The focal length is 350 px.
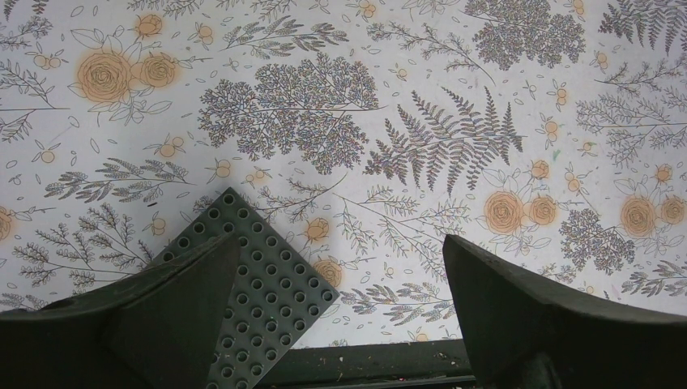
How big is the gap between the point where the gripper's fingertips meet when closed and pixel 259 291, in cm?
15.8

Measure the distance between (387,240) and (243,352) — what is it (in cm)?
14.9

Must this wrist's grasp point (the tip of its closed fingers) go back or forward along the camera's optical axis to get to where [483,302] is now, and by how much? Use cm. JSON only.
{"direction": "back", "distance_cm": 4.2}

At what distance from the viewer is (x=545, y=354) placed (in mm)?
75

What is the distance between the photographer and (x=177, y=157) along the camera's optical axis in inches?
11.27

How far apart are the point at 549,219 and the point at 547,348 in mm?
300

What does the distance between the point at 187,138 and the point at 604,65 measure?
1.341ft

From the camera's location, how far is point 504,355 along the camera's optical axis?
93 mm

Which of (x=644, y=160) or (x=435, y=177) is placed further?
(x=644, y=160)

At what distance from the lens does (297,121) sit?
0.990 ft

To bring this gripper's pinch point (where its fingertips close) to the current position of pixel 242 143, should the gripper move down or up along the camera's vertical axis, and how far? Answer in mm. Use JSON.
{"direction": "up", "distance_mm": 65}

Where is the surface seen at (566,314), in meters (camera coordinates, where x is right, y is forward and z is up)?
(0.044, 0.068, -0.023)

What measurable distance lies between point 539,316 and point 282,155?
25.0 centimetres

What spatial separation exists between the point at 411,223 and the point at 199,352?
23.0cm

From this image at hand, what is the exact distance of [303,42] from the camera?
306mm

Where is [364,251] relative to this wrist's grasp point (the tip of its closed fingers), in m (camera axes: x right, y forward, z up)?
(0.019, 0.155, -0.028)

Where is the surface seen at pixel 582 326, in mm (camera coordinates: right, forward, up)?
(43, 63, -23)

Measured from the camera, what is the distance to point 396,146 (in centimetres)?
31.3

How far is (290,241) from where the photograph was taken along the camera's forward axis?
0.970 feet

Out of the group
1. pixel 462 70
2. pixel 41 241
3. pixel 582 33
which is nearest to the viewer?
pixel 41 241

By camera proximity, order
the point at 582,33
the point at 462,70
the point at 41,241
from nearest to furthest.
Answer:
the point at 41,241, the point at 462,70, the point at 582,33

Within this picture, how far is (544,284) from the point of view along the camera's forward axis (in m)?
0.090

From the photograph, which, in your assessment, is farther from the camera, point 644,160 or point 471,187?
point 644,160

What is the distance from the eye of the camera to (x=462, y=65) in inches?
12.88

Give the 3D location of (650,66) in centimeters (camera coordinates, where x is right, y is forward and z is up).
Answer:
(31.7, 35.8, 13.7)

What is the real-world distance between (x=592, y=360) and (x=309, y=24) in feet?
1.039
